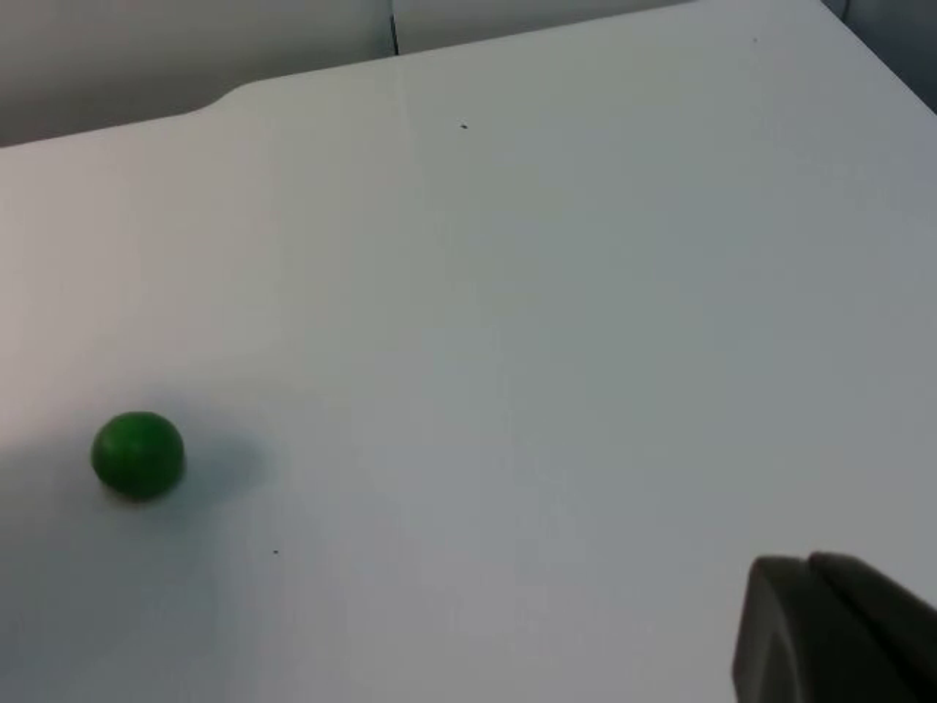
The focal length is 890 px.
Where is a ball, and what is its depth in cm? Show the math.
Position in the image: (139, 456)
Opposite edges: (138, 412), (138, 503)
Span in pixels = 503 - 412 = 91 px
Physical span ≈ 4.8 cm
Depth = focal length × physical span / span in pixels = 890 × 4.8 / 91 = 46.9 cm
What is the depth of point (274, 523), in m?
0.455
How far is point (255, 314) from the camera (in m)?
0.556
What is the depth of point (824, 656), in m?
0.092
